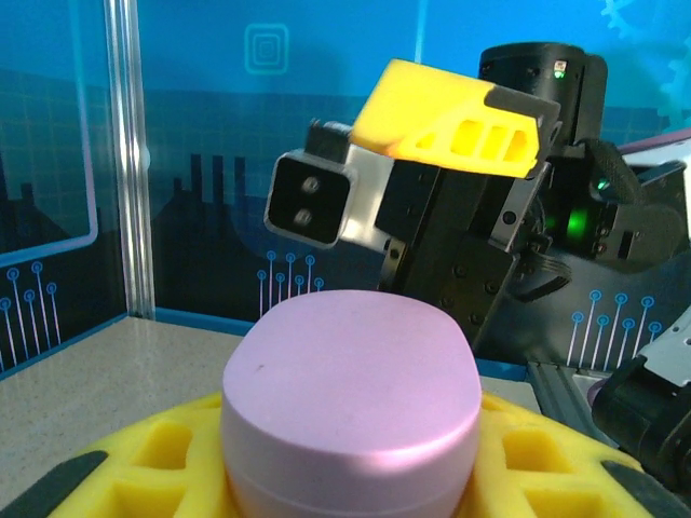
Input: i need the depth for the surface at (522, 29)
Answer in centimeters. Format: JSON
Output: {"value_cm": 59.0}
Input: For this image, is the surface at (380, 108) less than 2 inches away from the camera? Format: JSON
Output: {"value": false}
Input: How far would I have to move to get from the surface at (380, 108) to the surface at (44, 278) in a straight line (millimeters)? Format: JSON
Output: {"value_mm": 713}
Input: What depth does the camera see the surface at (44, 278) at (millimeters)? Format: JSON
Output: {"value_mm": 645}
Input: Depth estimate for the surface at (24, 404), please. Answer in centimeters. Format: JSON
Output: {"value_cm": 50.9}
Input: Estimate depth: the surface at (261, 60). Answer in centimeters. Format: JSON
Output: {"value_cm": 68.2}
